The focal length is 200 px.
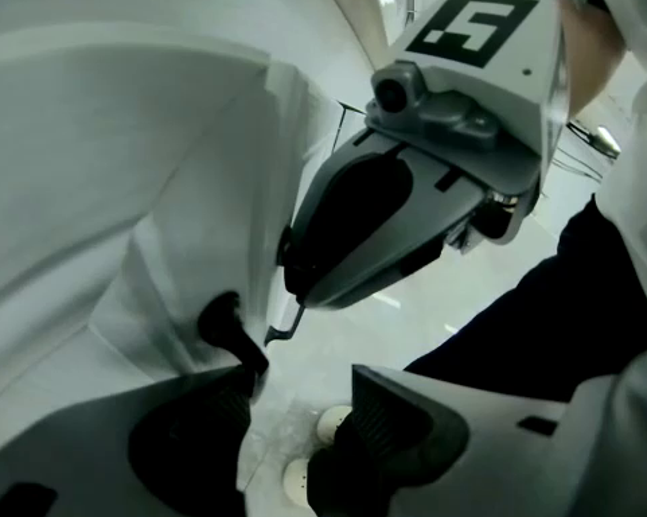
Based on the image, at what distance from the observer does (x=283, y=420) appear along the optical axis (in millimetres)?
477

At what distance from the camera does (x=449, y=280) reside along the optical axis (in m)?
1.321

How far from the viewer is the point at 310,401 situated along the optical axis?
1.783 ft

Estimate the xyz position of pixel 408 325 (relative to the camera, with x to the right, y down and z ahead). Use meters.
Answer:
(0.409, 0.316, 0.911)

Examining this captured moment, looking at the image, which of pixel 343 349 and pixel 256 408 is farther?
pixel 343 349

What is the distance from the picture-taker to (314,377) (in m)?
0.605

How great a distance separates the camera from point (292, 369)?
0.597 m

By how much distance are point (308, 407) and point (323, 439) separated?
106 mm

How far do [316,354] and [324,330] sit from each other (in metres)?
0.107

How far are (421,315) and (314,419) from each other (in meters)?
0.742

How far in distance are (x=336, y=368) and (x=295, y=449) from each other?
0.296 m

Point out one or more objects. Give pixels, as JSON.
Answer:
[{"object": "white cabinet door", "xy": [81, 191]}, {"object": "knob", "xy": [227, 326]}]

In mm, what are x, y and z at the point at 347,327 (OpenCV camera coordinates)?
(101, 282, 797)

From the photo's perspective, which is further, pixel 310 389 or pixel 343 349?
pixel 343 349

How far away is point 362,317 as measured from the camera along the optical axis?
859 millimetres

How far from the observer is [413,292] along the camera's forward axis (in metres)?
1.093

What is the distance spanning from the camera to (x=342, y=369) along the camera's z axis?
0.660 meters

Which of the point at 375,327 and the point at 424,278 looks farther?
the point at 424,278
